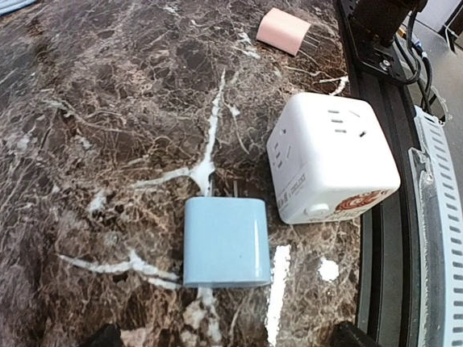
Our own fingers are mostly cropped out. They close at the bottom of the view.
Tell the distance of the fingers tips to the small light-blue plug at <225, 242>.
2in.
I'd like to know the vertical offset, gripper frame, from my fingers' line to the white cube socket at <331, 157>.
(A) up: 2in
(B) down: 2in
A
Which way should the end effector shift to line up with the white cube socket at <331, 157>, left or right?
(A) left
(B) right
B
